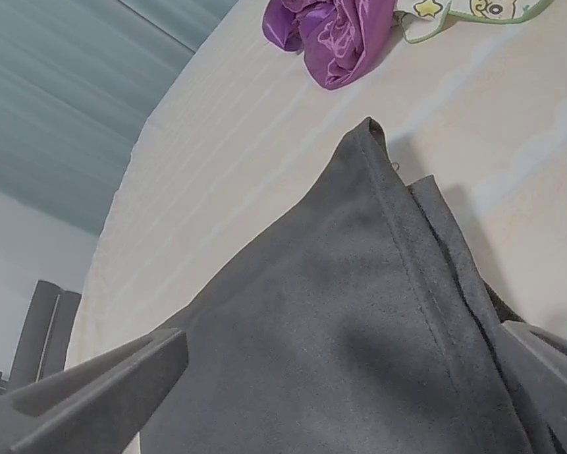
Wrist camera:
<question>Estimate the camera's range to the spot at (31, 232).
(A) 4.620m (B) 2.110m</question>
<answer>B</answer>
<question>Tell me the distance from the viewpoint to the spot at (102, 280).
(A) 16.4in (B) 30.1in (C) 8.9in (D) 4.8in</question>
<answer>B</answer>
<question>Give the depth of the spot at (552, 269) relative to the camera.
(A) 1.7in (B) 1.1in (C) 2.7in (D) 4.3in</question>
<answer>D</answer>
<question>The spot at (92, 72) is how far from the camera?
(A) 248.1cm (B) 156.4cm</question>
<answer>B</answer>
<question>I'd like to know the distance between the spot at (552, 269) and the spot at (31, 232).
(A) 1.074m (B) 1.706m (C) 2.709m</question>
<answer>C</answer>
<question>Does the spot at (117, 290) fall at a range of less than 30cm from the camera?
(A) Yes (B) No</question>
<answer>B</answer>
